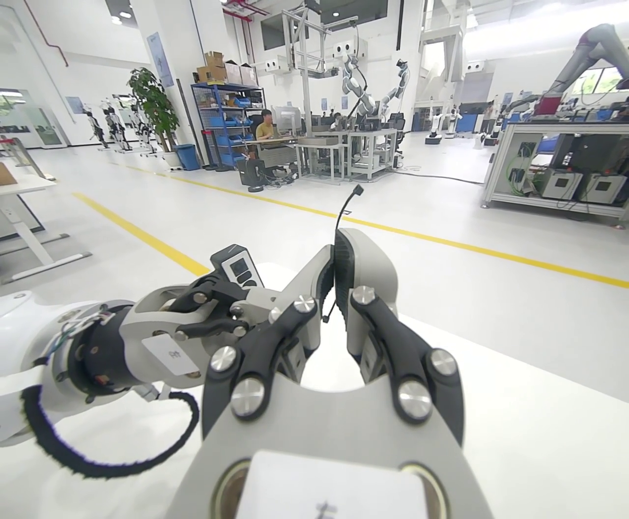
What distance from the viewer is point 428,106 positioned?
19.224 ft

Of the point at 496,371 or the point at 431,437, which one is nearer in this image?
the point at 431,437

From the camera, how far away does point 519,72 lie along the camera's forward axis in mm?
4590

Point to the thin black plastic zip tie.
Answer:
[339, 218]

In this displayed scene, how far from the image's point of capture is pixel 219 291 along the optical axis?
0.147 m

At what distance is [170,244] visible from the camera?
2.103 metres

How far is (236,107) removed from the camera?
440.9 cm

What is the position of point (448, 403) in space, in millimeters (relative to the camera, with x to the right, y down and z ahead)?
(31, 44, 59)

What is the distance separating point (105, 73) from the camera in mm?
4942

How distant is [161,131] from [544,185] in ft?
21.081

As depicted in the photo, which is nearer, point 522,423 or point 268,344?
point 268,344

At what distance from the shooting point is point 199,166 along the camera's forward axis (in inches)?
190.68

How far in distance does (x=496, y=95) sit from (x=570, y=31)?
1351mm

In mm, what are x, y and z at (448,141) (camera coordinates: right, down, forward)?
(3244, -2849, 6129)

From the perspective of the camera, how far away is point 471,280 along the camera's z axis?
1.570 meters

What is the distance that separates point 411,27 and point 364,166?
3860mm

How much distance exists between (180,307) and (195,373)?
0.053 meters

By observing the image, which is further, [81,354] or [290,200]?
[290,200]
